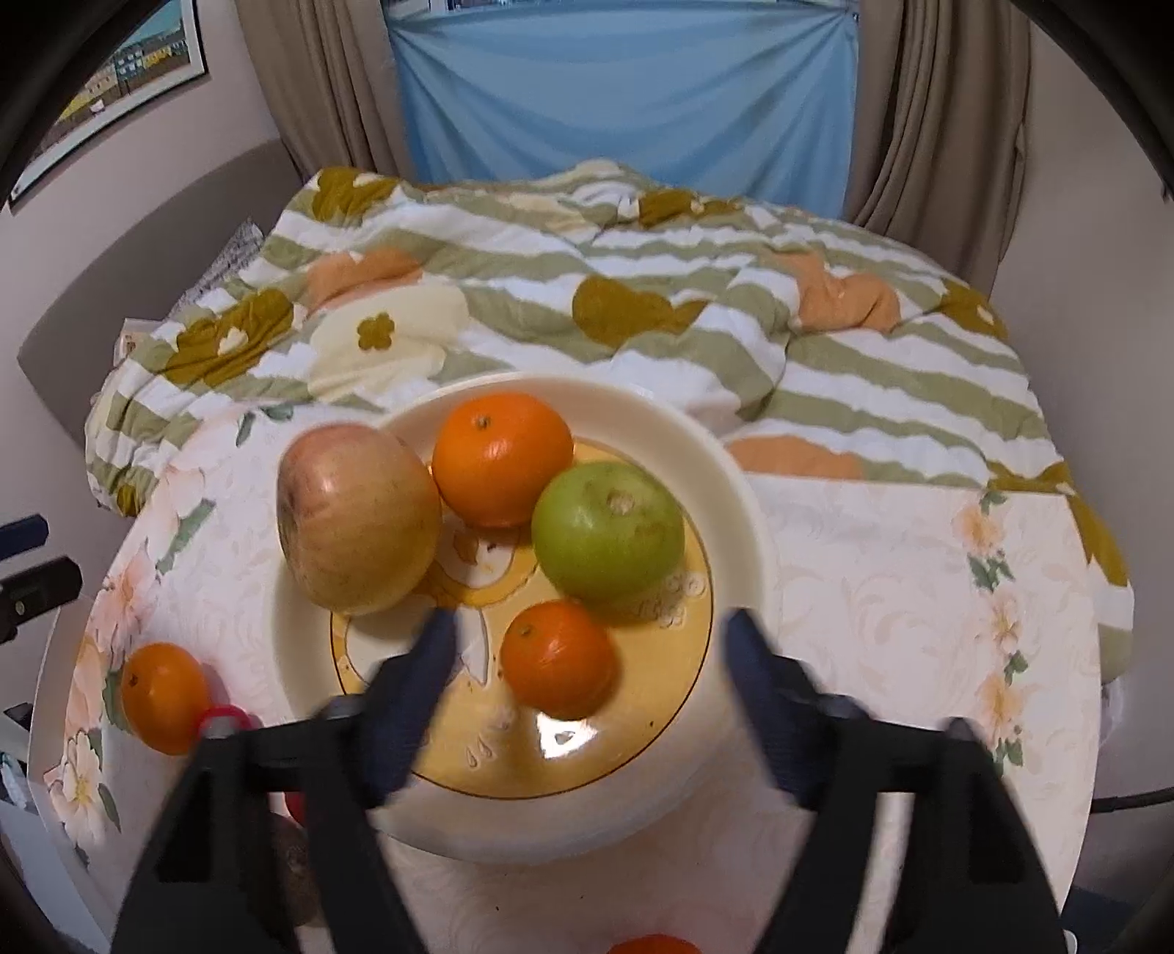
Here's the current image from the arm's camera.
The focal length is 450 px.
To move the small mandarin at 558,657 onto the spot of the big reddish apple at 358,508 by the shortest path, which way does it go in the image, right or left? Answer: left
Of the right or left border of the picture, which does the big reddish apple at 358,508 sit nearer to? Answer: left
